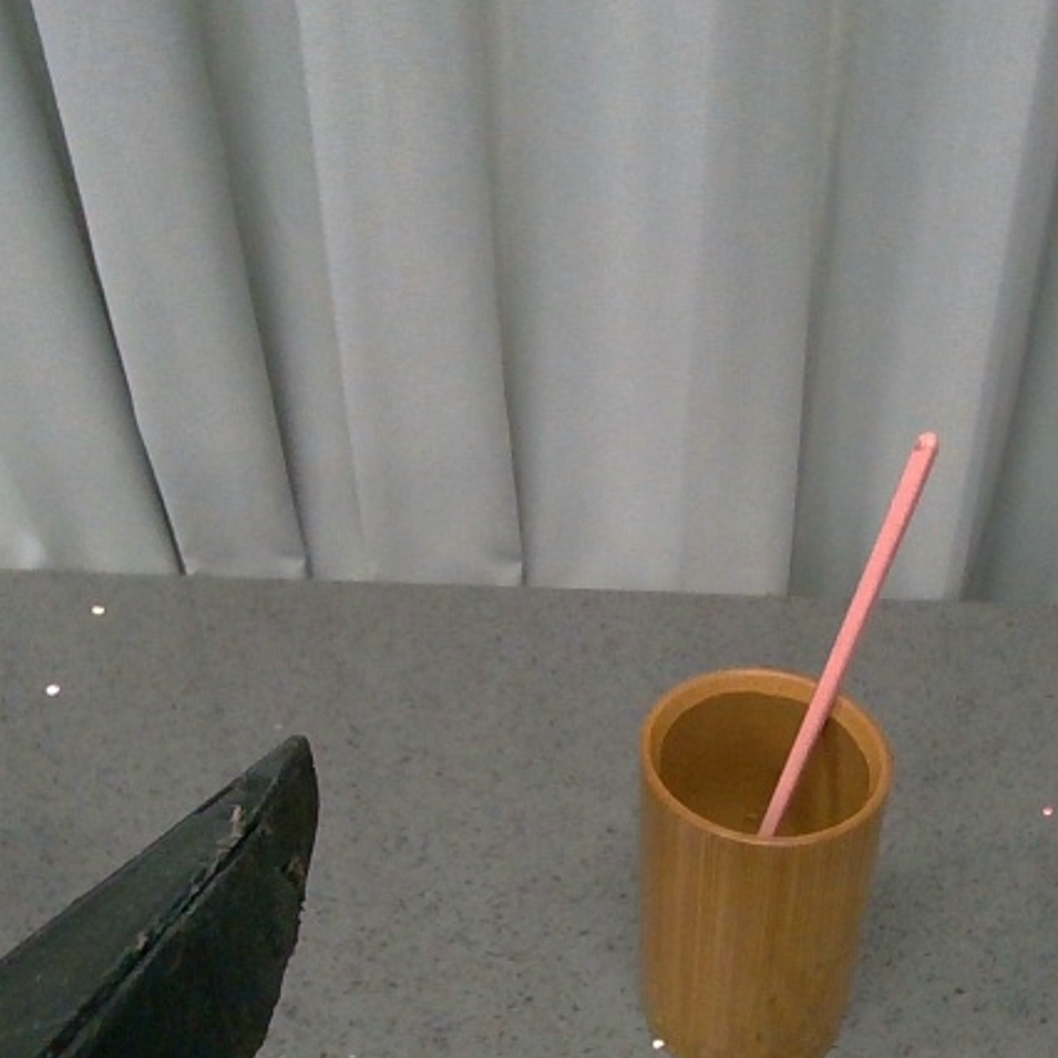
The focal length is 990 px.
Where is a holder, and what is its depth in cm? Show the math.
Pixel: (768, 930)
Edge pixels: (644, 877), (870, 877)
Apparent span = 870 - 644 = 226 px
True span ~ 7.4 cm
Depth = focal length * true span / apparent span = 990 * 7.4 / 226 = 32.4 cm
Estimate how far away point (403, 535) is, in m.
0.620
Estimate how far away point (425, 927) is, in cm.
41.5
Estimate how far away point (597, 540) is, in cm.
63.5
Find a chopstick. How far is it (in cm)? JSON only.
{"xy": [845, 637], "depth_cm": 33.1}
